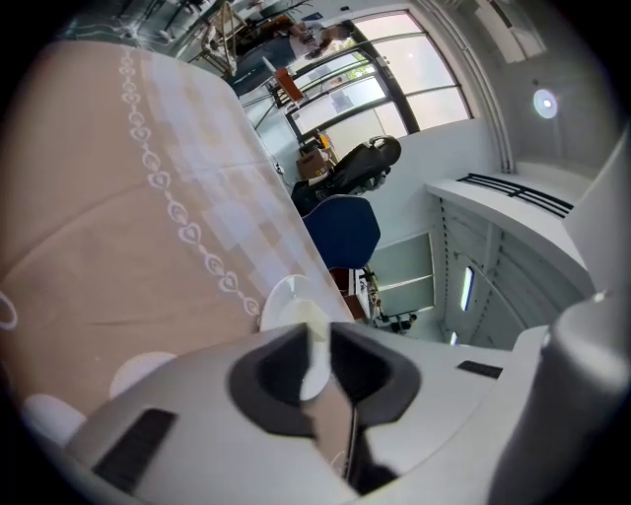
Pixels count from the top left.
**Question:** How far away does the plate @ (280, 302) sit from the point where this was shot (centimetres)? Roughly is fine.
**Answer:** Roughly 16 cm

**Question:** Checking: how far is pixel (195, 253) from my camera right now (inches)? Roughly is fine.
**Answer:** Roughly 4 in

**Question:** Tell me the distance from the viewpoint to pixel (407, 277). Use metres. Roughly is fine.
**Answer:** Roughly 4.09 m

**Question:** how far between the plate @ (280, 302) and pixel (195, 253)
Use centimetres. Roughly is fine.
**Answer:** Roughly 10 cm

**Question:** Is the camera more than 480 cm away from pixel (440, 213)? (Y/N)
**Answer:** N

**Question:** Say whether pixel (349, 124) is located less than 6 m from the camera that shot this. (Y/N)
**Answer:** Y

